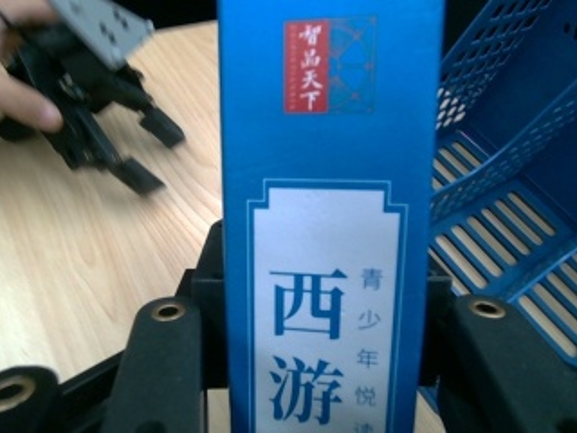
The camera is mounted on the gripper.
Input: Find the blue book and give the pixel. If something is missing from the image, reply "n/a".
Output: x=330, y=208
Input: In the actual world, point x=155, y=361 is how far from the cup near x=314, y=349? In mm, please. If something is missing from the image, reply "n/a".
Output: n/a
